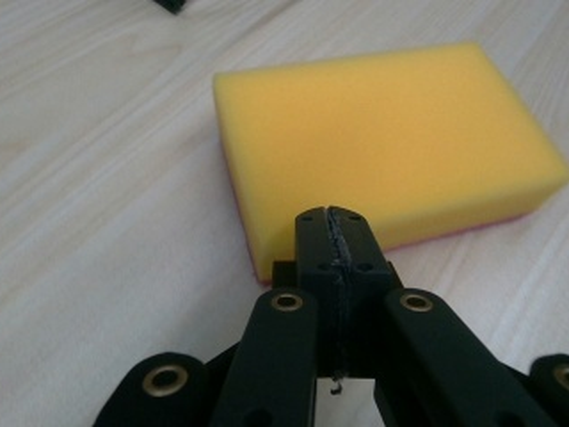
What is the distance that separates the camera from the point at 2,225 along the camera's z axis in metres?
0.136

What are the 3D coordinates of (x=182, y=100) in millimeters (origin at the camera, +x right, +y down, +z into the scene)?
(-44, -49, 167)

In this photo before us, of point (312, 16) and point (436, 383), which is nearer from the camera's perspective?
point (436, 383)

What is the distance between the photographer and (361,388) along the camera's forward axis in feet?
0.336

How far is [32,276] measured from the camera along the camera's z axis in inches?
5.05

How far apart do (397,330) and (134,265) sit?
9.7cm

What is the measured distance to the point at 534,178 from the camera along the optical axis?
127 millimetres

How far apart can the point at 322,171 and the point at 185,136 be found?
76 millimetres

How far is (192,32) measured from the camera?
188 mm

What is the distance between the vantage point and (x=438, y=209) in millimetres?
121

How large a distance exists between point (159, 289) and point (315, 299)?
0.246 ft

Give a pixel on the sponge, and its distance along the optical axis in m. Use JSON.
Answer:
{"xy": [379, 141], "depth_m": 0.113}

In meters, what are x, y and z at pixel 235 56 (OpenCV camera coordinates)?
(-0.023, -0.074, 0.182)

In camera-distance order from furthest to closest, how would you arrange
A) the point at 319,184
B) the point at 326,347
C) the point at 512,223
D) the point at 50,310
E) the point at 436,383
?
the point at 512,223, the point at 50,310, the point at 319,184, the point at 326,347, the point at 436,383

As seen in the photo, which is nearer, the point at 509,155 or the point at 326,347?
the point at 326,347

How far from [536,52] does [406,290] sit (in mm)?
193

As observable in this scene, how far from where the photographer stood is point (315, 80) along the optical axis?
12.8 centimetres

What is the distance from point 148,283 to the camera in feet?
0.424
